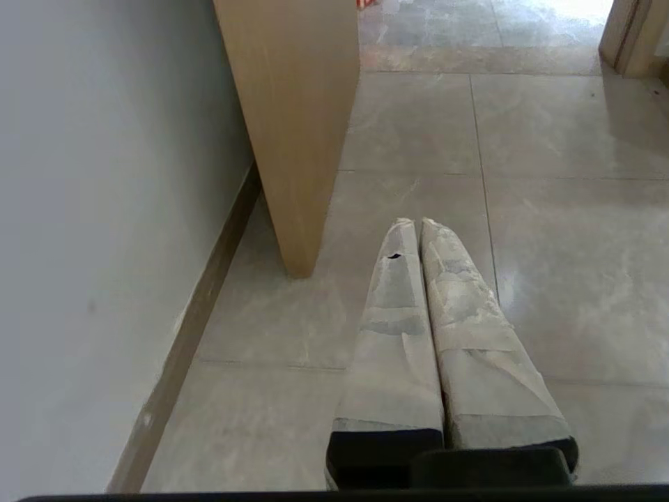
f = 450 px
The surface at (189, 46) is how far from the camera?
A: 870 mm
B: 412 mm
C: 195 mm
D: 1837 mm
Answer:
A
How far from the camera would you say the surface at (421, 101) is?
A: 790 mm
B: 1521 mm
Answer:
B
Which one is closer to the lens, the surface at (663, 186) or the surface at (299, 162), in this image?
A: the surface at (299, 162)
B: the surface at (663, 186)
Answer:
A
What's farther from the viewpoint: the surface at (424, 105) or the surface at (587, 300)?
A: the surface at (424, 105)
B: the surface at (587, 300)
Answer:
A
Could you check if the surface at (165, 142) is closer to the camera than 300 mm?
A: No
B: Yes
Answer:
A
